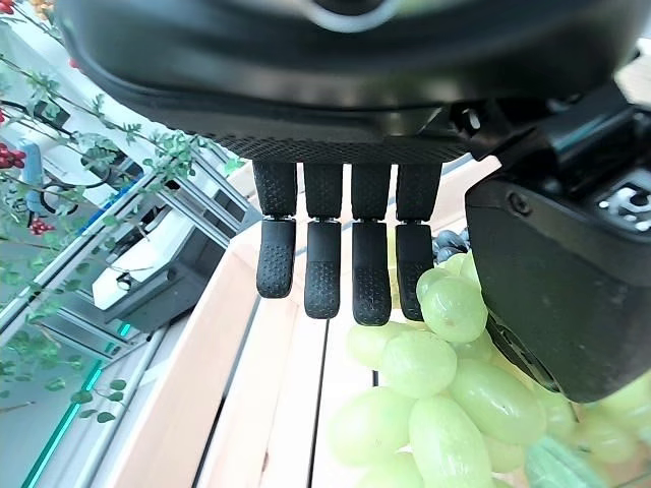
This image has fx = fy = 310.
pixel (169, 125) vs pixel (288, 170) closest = pixel (169, 125)
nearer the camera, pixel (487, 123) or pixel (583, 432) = pixel (487, 123)
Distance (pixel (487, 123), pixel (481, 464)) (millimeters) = 85
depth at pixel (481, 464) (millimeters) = 82
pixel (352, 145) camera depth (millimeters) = 78
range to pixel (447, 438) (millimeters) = 83
